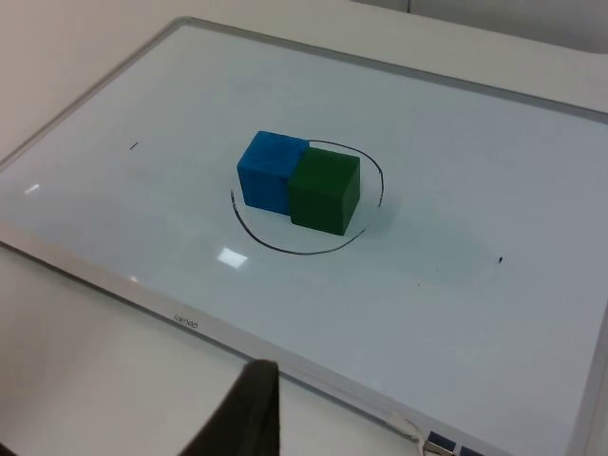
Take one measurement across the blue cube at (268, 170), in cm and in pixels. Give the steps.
Real size ≈ 6.6 cm
Edges: (258, 207), (278, 135)
Apparent size = √((278 − 258)² + (207 − 135)²) = 75 px
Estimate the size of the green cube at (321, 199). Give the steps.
Real size ≈ 6.6 cm
Edges: (315, 228), (332, 152)
Apparent size = √((332 − 315)² + (228 − 152)²) = 78 px
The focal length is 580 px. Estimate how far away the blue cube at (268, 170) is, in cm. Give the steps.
Distance = focal length × real size / apparent size = 580 × 6.6 / 75 = 51.0 cm
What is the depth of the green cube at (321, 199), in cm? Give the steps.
Distance = focal length × real size / apparent size = 580 × 6.6 / 78 = 49.1 cm
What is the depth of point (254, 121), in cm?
60.8
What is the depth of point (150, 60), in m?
0.70
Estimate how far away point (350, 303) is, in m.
0.45
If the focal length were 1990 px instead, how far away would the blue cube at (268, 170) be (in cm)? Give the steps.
Distance = focal length × real size / apparent size = 1990 × 6.6 / 75 = 175.1 cm
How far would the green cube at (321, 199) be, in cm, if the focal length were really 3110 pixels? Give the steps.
Distance = focal length × real size / apparent size = 3110 × 6.6 / 78 = 263.2 cm
